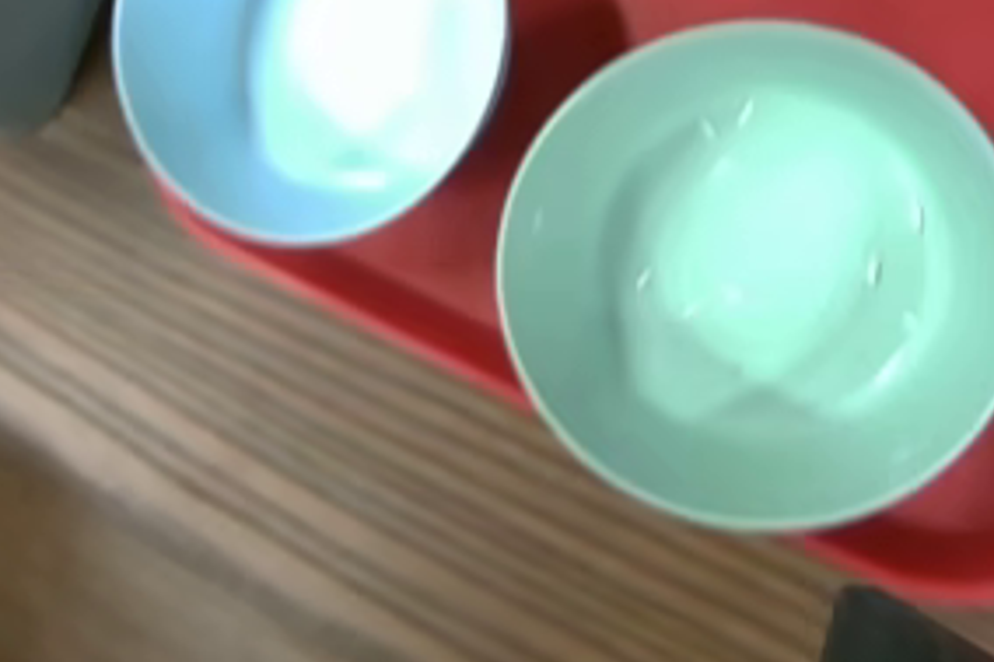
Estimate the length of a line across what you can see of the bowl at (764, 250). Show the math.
Actual size ≈ 11.8 cm
Edge pixels: (764, 22), (764, 530)
Size in the image = 530 - 22 = 508 px
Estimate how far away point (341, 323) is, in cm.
36.1
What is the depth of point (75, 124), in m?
0.400
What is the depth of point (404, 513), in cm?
35.4
